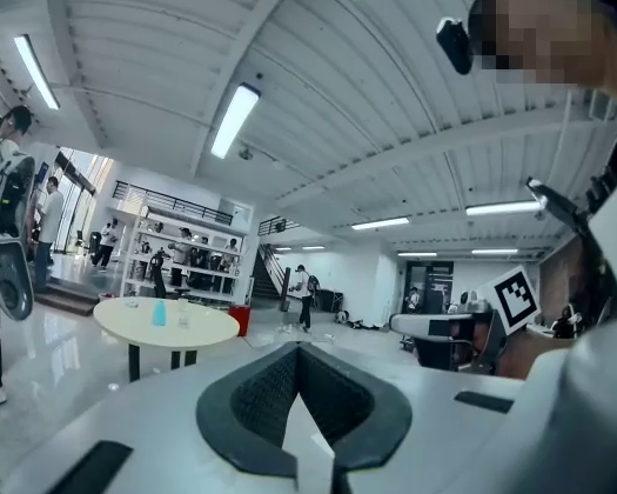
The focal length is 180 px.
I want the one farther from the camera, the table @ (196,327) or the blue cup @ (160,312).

the table

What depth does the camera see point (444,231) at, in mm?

about 3942 mm

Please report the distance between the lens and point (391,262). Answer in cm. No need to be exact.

about 577 cm

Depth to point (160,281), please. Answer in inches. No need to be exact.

about 75 in

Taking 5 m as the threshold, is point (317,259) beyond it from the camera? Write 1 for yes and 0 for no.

1

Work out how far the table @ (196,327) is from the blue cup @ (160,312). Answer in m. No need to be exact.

about 0.25 m

